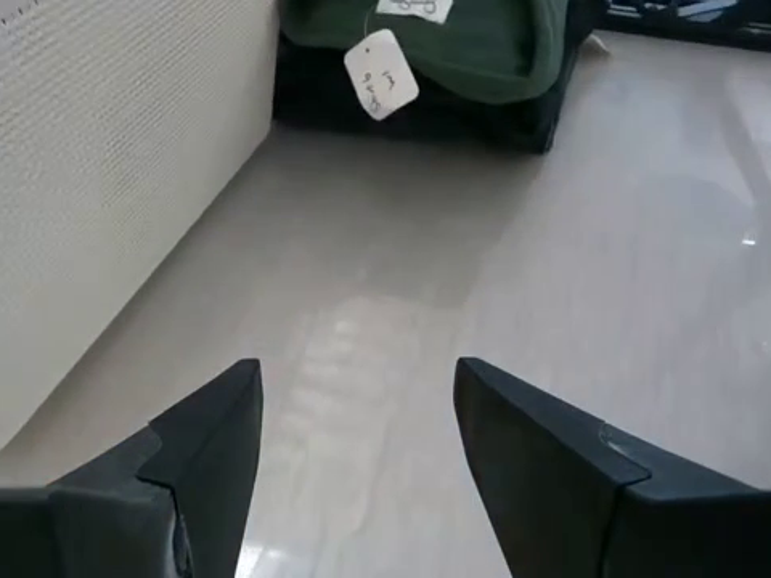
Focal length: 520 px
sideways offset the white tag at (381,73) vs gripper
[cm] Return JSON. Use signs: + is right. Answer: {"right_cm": 3.5}
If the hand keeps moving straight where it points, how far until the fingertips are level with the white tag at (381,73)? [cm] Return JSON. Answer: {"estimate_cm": 26.4}
